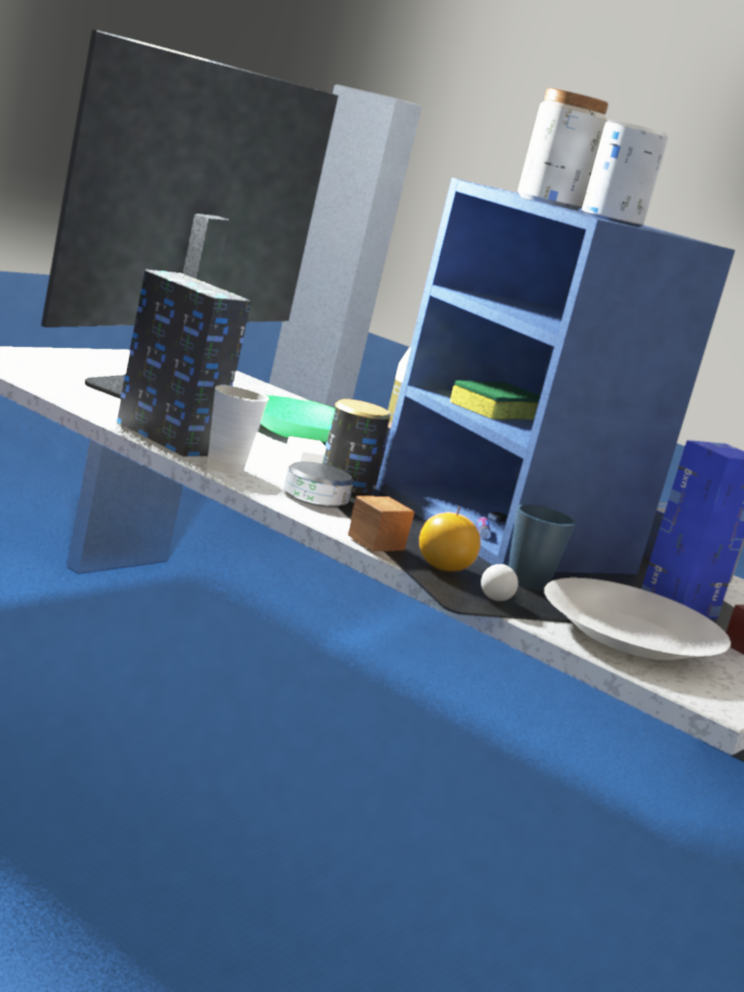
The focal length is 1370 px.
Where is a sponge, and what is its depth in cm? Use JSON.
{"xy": [496, 400], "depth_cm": 170.1}
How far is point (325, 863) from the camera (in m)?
2.099
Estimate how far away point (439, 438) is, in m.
1.855
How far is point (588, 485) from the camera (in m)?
1.644
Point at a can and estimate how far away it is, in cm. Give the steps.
Pixel: (356, 442)
Edges: (347, 472), (365, 402)
Span in the image = sqrt((365 - 347)^2 + (472 - 402)^2) = 72 px
Real span: about 9.8 cm
Depth = focal length * real span / span in the image = 1370 * 9.8 / 72 = 186.5 cm
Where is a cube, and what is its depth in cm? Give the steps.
Pixel: (380, 523)
Edges: (352, 517), (409, 531)
Span in the image = sqrt((409 - 352)^2 + (531 - 517)^2) = 59 px
Real span: about 6.9 cm
Depth = focal length * real span / span in the image = 1370 * 6.9 / 59 = 160.2 cm
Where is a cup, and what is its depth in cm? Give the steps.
Pixel: (234, 427)
Edges: (228, 472), (242, 387)
Span in the image = sqrt((242 - 228)^2 + (472 - 387)^2) = 86 px
Real span: about 11.6 cm
Depth = focal length * real span / span in the image = 1370 * 11.6 / 86 = 184.8 cm
